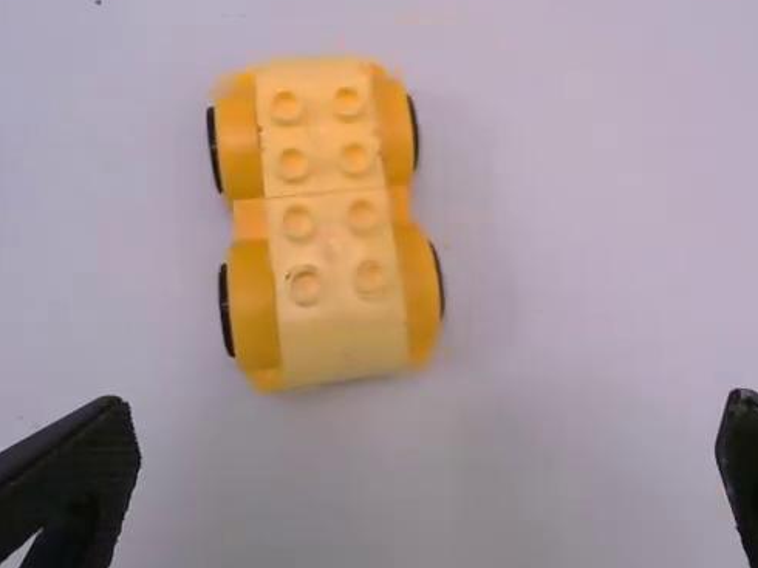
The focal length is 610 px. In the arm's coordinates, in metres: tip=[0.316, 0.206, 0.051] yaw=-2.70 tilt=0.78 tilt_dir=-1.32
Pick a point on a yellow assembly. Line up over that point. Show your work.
Yellow assembly: pixel (331, 284)
Going straight down, the gripper lands at: (369, 415)
Error right in the image ≈ -0.015 m
Error up in the image ≈ 0.032 m
Image right, in the arm's axes = (cos(yaw), sin(yaw)) = (cos(-2.70), sin(-2.70)) = (-0.904, -0.427)
Image up, in the arm's axes = (-sin(yaw), cos(yaw)) = (0.427, -0.904)
Move = error right * image right + error up * image up = -0.015 * (-0.904, -0.427) + 0.032 * (0.427, -0.904) = (0.027, -0.023) m
Goal = tip + move = (0.316, 0.206) + (0.027, -0.023) = (0.343, 0.183) m
Length of the move = sqrt(0.027^2 + (-0.023)^2) = 0.035 m
Already lined up (within 0.02 m)? 0.035 >= 0.02, so no
